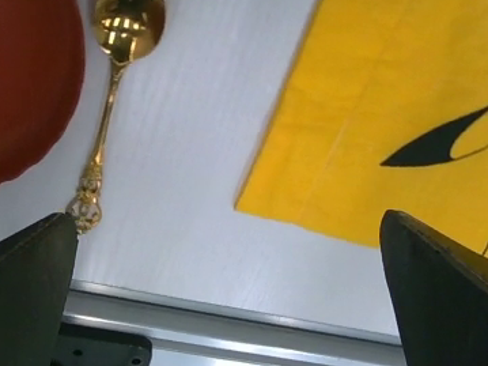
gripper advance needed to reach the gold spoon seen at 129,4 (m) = 0.131
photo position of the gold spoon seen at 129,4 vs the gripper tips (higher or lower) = higher
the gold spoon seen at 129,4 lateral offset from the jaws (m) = 0.046 left
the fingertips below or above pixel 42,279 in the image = above
